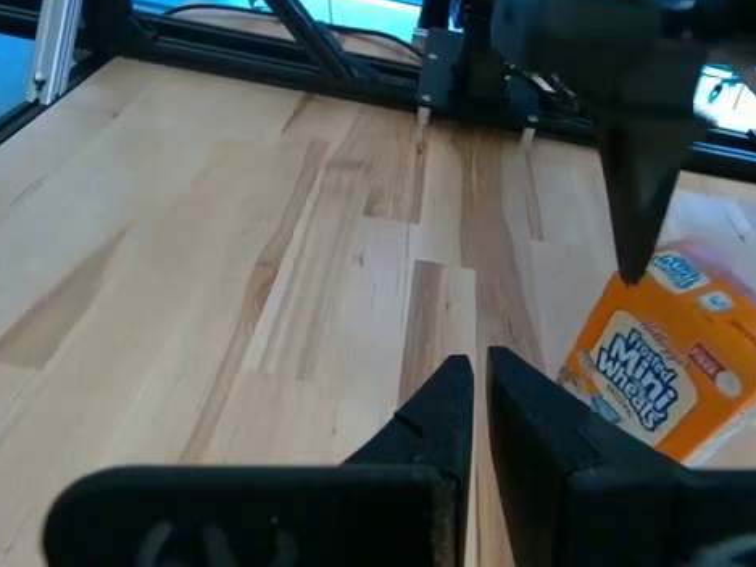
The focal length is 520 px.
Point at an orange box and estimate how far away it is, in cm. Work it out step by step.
Location: (685, 351)
Endpoints: (604, 290), (744, 412)
Apparent span = sqrt((744 - 604)^2 + (412 - 290)^2) = 186 px
True span: about 7.1 cm
Distance from the camera = focal length * true span / apparent span = 520 * 7.1 / 186 = 19.8 cm
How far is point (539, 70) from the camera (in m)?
0.13
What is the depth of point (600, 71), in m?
0.14
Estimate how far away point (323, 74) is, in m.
0.52
